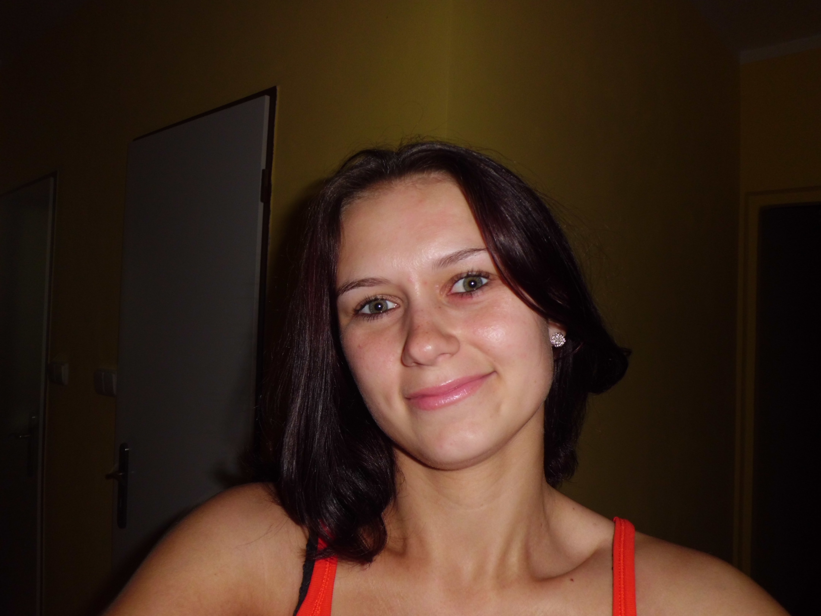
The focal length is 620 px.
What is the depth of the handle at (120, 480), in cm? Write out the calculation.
Edges: (121, 443), (118, 527)
Real size ≈ 23.4 cm
Size in the image = √((121 − 118)² + (527 − 443)²) = 84 px
Distance = focal length × real size ÷ size in the image = 620 × 23.4 ÷ 84 = 172.7 cm
